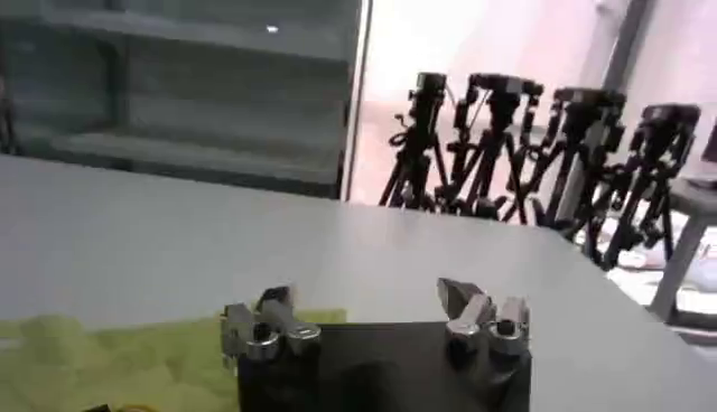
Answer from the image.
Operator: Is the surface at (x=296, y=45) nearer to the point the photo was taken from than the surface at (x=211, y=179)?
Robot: yes
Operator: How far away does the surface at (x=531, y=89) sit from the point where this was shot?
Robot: It's roughly 4.0 ft from the lens.
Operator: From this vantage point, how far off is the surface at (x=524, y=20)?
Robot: Estimated at 5.0 ft.
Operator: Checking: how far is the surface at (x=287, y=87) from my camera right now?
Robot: Close to 4.7 ft.
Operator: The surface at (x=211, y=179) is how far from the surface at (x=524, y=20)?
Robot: Around 4.7 ft.
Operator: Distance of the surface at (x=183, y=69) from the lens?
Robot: The surface at (x=183, y=69) sits about 4.6 ft away.
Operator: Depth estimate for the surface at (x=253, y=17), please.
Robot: It's 4.5 ft away.
